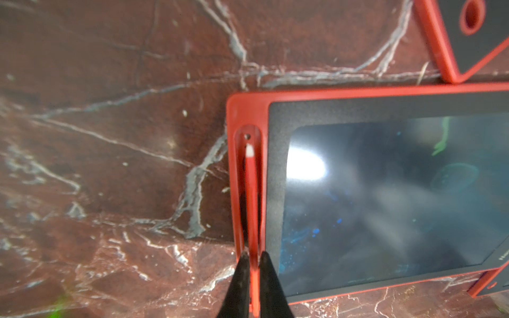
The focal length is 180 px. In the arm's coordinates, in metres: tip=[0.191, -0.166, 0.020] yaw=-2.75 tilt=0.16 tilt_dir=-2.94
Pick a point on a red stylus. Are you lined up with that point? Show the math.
Red stylus: pixel (251, 198)
Going straight down, the gripper lands at: (254, 259)
Error right in the image: about -0.001 m
Error up in the image: about 0.039 m
Image right, in the arm's axes = (cos(yaw), sin(yaw)) = (cos(-2.75), sin(-2.75)) = (-0.924, -0.382)
Image up, in the arm's axes = (-sin(yaw), cos(yaw)) = (0.382, -0.924)
Move = error right * image right + error up * image up = -0.001 * (-0.924, -0.382) + 0.039 * (0.382, -0.924) = (0.016, -0.036) m
New position = tip + move = (0.191, -0.166) + (0.016, -0.036) = (0.207, -0.202) m
Length of the move = sqrt(0.016^2 + (-0.036)^2) = 0.039 m
Lined up (within 0.02 m)? 0.039 >= 0.02, so no
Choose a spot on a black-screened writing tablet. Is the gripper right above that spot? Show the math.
Black-screened writing tablet: pixel (386, 206)
Going straight down, the gripper lands at: (254, 259)
Error right in the image: about 0.074 m
Error up in the image: about 0.021 m
Image right, in the arm's axes = (cos(yaw), sin(yaw)) = (cos(-2.75), sin(-2.75)) = (-0.924, -0.382)
Image up, in the arm's axes = (-sin(yaw), cos(yaw)) = (0.382, -0.924)
Move = error right * image right + error up * image up = 0.074 * (-0.924, -0.382) + 0.021 * (0.382, -0.924) = (-0.060, -0.048) m
New position = tip + move = (0.191, -0.166) + (-0.060, -0.048) = (0.131, -0.214) m
Length of the move = sqrt((-0.060)^2 + (-0.048)^2) = 0.077 m
Lined up (within 0.02 m)? 0.077 >= 0.02, so no
